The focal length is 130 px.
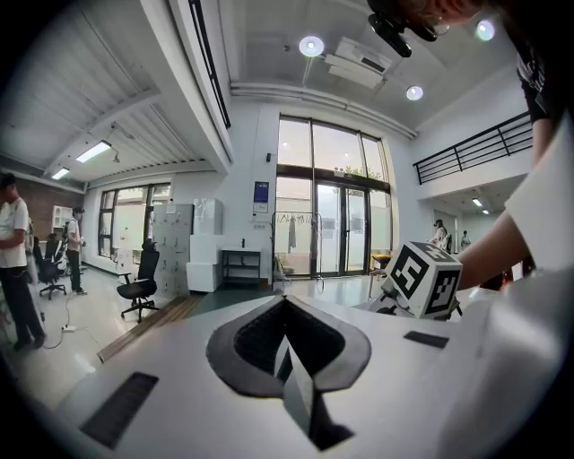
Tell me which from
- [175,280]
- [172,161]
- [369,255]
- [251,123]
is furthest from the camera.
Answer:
[369,255]

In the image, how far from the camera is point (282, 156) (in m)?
2.883

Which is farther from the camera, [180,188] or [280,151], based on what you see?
[280,151]

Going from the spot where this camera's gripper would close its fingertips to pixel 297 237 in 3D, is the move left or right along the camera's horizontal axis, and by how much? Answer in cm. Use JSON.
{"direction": "right", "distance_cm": 32.2}

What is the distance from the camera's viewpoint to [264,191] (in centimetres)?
262.4

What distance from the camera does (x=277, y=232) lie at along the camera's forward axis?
2804mm

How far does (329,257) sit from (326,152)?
8.529 feet

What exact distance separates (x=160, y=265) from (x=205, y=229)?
116.7cm

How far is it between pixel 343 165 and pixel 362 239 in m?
1.970

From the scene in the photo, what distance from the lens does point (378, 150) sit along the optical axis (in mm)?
3327

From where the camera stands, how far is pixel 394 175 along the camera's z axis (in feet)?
9.925

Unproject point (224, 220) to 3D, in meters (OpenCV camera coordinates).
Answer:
(-1.108, -0.171, 2.512)

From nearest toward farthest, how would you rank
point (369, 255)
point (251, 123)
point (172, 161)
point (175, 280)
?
point (175, 280) → point (172, 161) → point (251, 123) → point (369, 255)

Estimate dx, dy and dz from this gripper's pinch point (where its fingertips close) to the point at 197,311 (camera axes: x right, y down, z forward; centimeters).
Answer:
(-106.3, 97.7, 127.9)

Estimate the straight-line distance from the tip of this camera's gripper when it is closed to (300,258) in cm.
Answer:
285.9

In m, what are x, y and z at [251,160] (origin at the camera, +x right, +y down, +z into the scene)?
(-0.631, -1.442, 2.617)

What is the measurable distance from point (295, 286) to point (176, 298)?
85.98 inches

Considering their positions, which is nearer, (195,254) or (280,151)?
(195,254)

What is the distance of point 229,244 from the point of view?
8.232 ft

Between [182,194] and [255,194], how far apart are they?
1570 millimetres

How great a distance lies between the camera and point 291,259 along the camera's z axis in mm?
2850

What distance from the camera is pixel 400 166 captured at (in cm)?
307.4

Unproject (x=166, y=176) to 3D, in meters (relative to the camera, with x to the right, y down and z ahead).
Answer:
(-2.640, -1.231, 2.424)

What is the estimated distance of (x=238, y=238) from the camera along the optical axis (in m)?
2.535

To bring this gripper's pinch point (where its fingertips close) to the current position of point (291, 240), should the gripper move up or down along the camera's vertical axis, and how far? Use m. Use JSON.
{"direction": "down", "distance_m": 0.155}

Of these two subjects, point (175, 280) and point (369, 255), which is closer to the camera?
point (175, 280)

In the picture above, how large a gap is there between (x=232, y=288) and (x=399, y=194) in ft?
15.432
